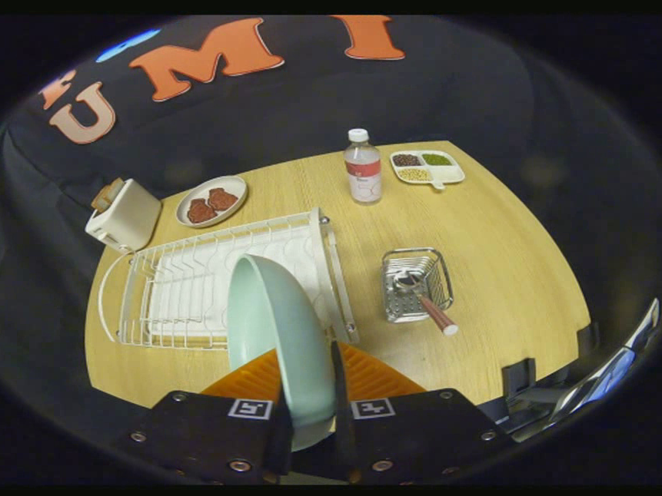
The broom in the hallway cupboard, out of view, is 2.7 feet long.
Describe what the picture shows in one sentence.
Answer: A gripper holds a pale green dish over a white dish rack on a wooden table, with a toaster, a plate of food, a bottle, a divided tray and a metal basket with a utensil also on the table.
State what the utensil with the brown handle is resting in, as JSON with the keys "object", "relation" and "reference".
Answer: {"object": "utensil with the brown handle", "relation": "in", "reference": "metal basket"}
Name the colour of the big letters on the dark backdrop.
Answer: Orange
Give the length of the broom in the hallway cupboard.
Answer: 2.7 feet
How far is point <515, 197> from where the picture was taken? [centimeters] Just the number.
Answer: 44.2
